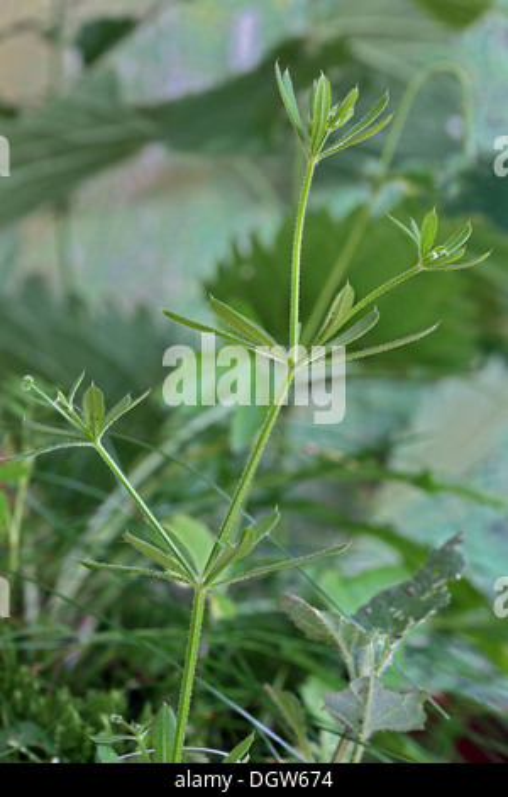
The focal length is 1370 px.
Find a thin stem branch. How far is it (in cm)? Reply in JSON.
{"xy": [298, 256], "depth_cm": 32.7}
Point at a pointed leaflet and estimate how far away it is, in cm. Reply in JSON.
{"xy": [285, 565], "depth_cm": 33.2}
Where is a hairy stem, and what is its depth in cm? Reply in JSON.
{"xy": [249, 470], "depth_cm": 33.8}
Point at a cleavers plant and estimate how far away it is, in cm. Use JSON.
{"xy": [249, 538], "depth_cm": 31.8}
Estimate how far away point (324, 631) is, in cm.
39.0
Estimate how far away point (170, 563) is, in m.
0.34
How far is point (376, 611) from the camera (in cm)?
41.5
